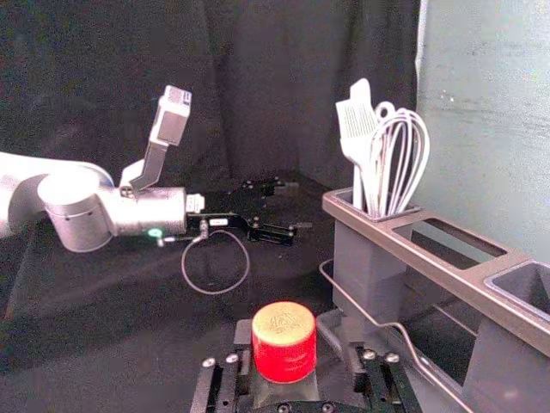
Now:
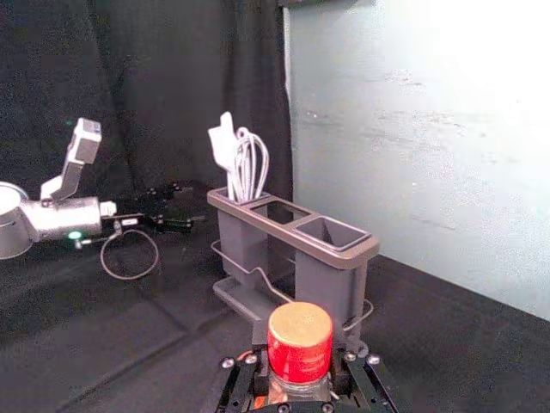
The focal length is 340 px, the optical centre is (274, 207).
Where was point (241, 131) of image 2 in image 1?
[384, 107]
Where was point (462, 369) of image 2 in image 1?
out of view
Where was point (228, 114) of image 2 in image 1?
[362, 82]
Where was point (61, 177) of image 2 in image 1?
[143, 161]
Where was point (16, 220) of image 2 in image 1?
[93, 210]
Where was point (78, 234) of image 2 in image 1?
[159, 232]
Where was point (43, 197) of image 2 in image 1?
[122, 184]
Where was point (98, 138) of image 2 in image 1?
[186, 113]
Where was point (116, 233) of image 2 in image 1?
[201, 236]
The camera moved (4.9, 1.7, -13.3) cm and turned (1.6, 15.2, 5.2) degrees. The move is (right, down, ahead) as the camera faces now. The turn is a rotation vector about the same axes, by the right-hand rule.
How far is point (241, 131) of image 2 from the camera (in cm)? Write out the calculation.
Same point in image 1: (384, 107)
Lens distortion: small
Corrected for the turn = (384, 107) rotated by (-1.6, -15.2, -5.2) degrees = (281, 116)
Disparity in x = 281 - 241 = 40 px
Pixels from centre = 281 - 274 = 7 px
Depth = (focal length * move right - pixels from centre * move ahead) / disparity = (340 * 4.9 - 7 * (-13.3)) / 40 = (1666 - (-93.1)) / 40 = 1759.1 / 40 = 44.0 cm
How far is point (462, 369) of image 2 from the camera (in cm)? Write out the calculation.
Same point in image 1: out of view, so can't triangulate
Depth ~ 37.9 cm
